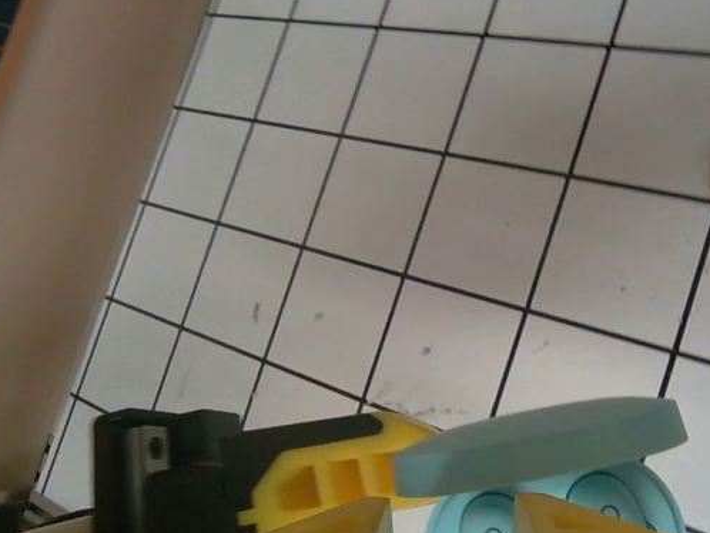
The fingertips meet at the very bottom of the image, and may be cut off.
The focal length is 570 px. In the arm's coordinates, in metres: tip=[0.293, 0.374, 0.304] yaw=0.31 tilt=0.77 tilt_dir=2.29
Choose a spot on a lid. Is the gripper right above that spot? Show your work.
Lid: pixel (588, 435)
Spot straight below the gripper: (505, 506)
Gap right in the image ≈ 0.022 m
Gap up in the image ≈ 0.014 m
Image right, in the arm's axes = (cos(yaw), sin(yaw)) = (cos(0.31), sin(0.31)) = (0.952, 0.305)
Image up, in the arm's axes = (-sin(yaw), cos(yaw)) = (-0.305, 0.952)
Move = gap right × image right + gap up × image up = 0.022 × (0.952, 0.305) + 0.014 × (-0.305, 0.952) = (0.017, 0.020) m
Goal = tip + move = (0.293, 0.374) + (0.017, 0.020) = (0.310, 0.394) m
Distance to move = √(0.017² + 0.020²) = 0.026 m
Lined up (within 0.02 m)? 0.026 ≥ 0.02, so no
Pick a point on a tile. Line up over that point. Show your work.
Tile: pixel (523, 111)
Spot straight below the gripper: (505, 506)
Gap right in the image ≈ -0.044 m, ignoring height (the point only appears right of the landing spot because of the viewpoint)
Gap up in the image ≈ 0.257 m
Image right, in the arm's axes = (cos(yaw), sin(yaw)) = (cos(0.31), sin(0.31)) = (0.952, 0.305)
Image up, in the arm's axes = (-sin(yaw), cos(yaw)) = (-0.305, 0.952)
Move = gap right × image right + gap up × image up = -0.044 × (0.952, 0.305) + 0.257 × (-0.305, 0.952) = (-0.120, 0.231) m
Goal = tip + move = (0.293, 0.374) + (-0.120, 0.231) = (0.173, 0.605) m
Distance to move = √((-0.120)² + 0.231²) = 0.260 m
Lined up to begin with (within 0.02 m)? 0.260 ≥ 0.02, so no
